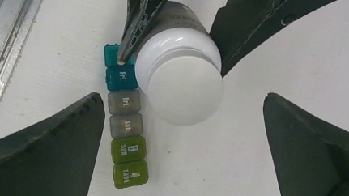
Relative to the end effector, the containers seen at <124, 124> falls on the left.
